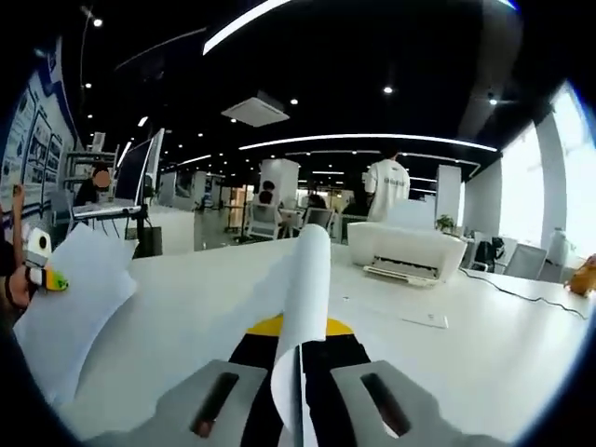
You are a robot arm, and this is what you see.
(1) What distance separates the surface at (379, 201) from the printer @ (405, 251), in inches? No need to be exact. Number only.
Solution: 47
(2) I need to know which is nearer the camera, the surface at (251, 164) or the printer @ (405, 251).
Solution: printer @ (405, 251)
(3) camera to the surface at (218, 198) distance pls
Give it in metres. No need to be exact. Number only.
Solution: 5.02
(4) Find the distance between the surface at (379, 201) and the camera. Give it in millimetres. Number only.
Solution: 1670
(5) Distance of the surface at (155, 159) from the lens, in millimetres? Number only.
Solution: 2552
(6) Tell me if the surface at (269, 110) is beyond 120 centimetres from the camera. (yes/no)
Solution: Yes
